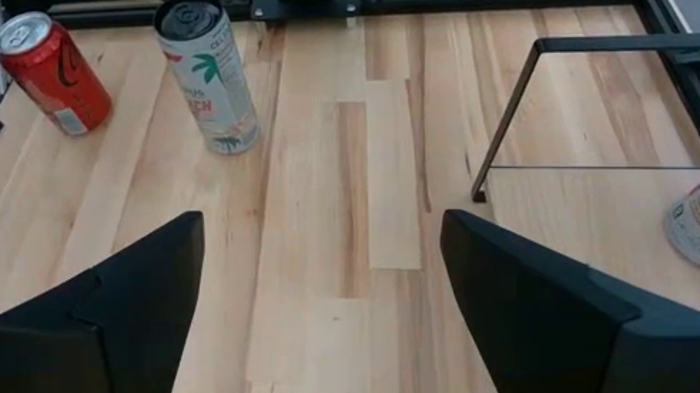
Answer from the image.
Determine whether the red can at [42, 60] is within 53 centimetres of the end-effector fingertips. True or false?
True.
